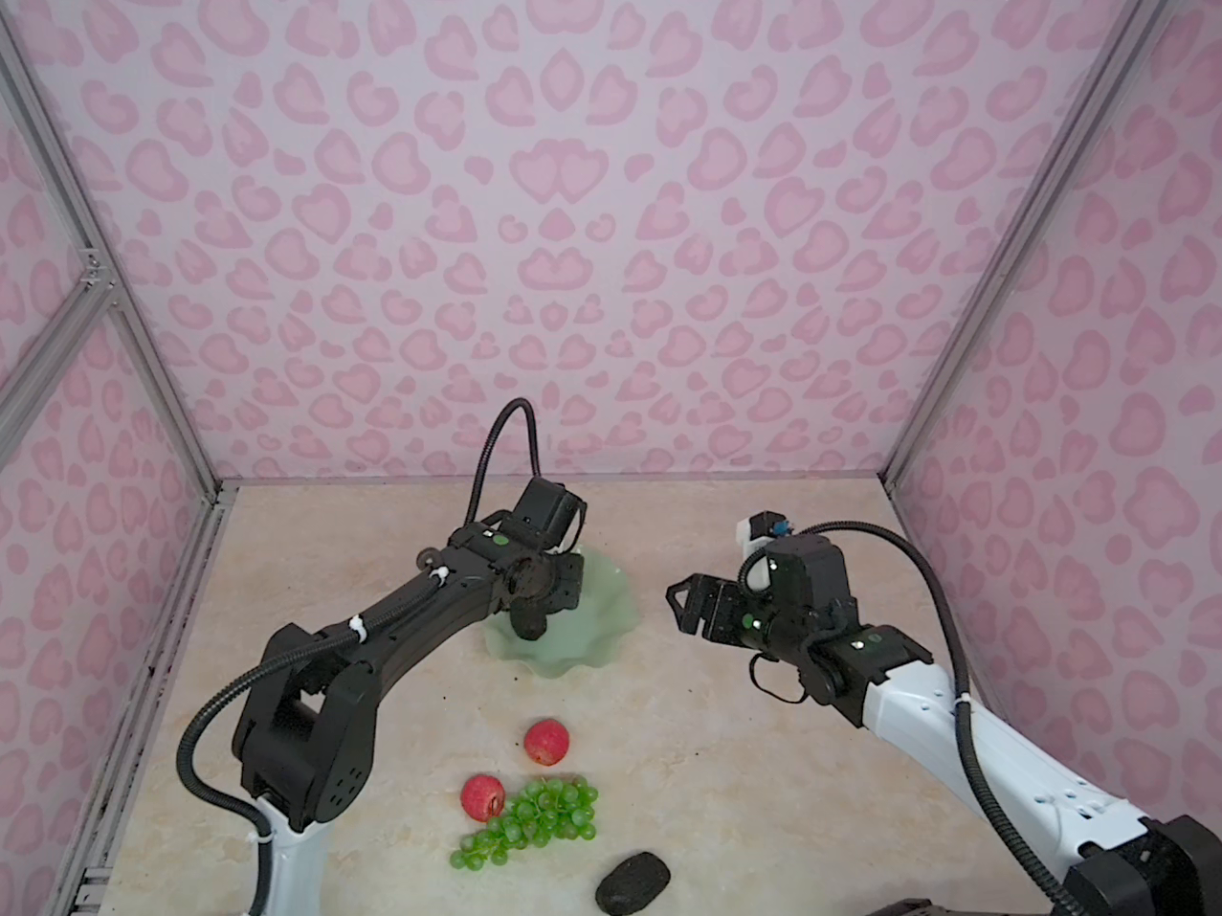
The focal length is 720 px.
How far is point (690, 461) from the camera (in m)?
1.250
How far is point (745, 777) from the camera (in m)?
0.904
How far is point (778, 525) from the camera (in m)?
0.753
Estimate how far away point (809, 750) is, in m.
0.923
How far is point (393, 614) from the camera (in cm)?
57.6
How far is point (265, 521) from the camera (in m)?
1.189
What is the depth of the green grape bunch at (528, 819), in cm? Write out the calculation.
Opposite edges: (459, 840), (598, 798)
Real size ≈ 16.9 cm
Size in the image = √((598 - 459)² + (840 - 798)²) = 145 px
Depth = focal length × real size / size in the image = 720 × 16.9 / 145 = 83.9 cm
